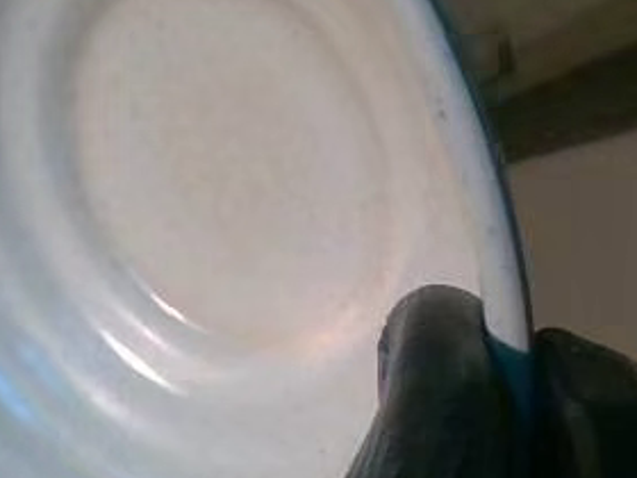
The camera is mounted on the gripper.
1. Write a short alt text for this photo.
A close-up of a white, round dish with a dark rim, held at its edge by black gripper fingers.
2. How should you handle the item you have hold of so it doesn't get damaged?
Grip the rim firmly but gently.
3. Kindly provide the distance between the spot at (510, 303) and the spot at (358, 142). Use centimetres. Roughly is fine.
5 centimetres
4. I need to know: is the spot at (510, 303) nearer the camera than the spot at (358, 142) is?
yes
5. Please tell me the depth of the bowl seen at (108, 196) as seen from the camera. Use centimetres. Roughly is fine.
17 centimetres
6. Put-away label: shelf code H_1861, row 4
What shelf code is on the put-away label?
The shelf code is H_1861.
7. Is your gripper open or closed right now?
It is closed on the rim of a white dish.
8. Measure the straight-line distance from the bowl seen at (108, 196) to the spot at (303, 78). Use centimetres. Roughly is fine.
5 centimetres
